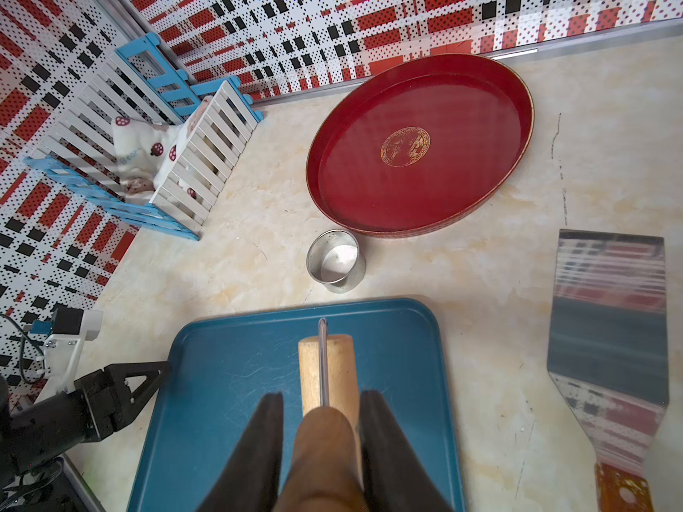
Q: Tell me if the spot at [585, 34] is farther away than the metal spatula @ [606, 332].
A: yes
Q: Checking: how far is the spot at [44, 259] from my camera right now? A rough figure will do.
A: about 526 millimeters
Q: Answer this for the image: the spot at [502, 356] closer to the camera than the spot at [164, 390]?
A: yes
